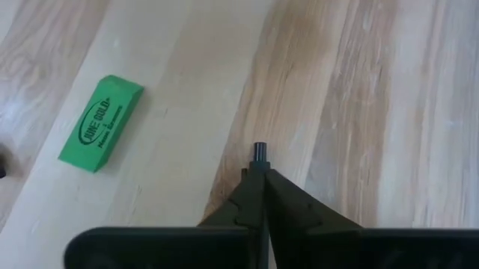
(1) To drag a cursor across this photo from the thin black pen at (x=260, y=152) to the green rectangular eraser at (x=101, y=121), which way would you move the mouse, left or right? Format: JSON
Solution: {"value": "left"}
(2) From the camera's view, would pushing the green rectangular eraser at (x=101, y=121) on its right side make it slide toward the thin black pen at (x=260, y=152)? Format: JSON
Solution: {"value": "no"}
